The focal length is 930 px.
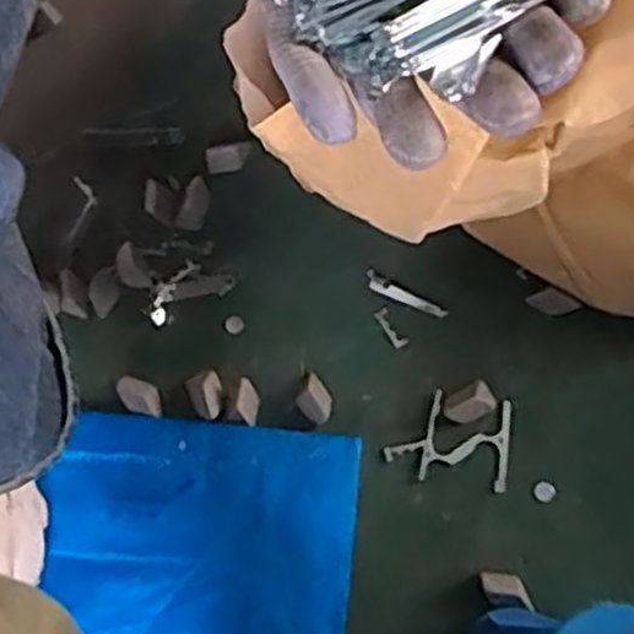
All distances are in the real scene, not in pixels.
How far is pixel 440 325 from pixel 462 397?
47 mm

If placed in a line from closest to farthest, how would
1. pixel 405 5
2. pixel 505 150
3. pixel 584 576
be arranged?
pixel 405 5
pixel 505 150
pixel 584 576

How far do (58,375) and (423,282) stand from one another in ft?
0.764

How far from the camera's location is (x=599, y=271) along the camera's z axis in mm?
539

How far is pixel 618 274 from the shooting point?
1.760ft

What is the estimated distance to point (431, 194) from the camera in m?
0.439

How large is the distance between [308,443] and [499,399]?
117 mm

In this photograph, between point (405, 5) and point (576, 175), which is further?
point (576, 175)

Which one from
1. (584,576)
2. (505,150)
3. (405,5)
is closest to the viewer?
(405,5)

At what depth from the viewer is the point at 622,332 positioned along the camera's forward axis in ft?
1.864

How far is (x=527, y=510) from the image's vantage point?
54.3cm

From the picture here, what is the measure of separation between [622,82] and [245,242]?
0.830 feet

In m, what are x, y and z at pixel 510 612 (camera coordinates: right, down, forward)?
(0.104, 0.159, 0.517)

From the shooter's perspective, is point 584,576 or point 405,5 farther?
point 584,576

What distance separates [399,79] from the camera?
0.254 meters

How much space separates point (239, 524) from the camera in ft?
1.739

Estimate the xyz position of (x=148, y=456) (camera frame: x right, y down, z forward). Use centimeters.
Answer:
(-9.8, 8.1, 54.2)

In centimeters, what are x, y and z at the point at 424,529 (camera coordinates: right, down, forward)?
(6.1, 12.0, 53.9)

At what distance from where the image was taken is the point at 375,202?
447 mm

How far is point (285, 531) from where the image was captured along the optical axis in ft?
1.726

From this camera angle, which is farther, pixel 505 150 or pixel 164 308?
pixel 164 308

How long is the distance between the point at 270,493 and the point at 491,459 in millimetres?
129

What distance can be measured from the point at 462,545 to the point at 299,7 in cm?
35.9
